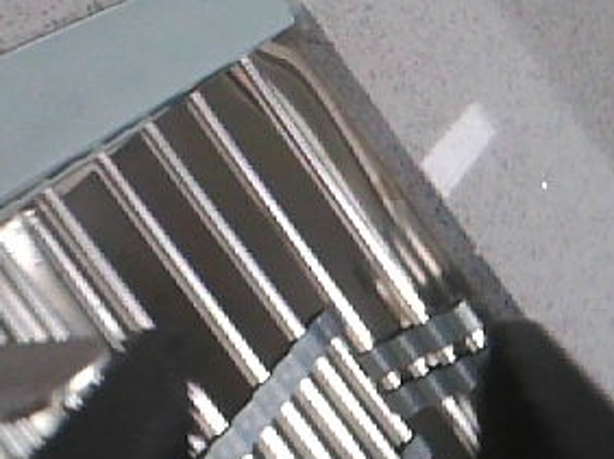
Estimate depth: the rack @ (x=107, y=88).
=> 371mm
Would the spot at pixel (x=323, y=88) be more than 200mm from the camera in this shot? True or false?
=> true
depth of the spot at pixel (x=551, y=457)
=> 93mm
Pick the farther one: the spot at pixel (x=525, y=101) or the spot at pixel (x=262, y=81).
=> the spot at pixel (x=525, y=101)
Is the spot at pixel (x=504, y=397) farther from the camera than the spot at pixel (x=138, y=118), or is it the other way around?
=> the spot at pixel (x=138, y=118)
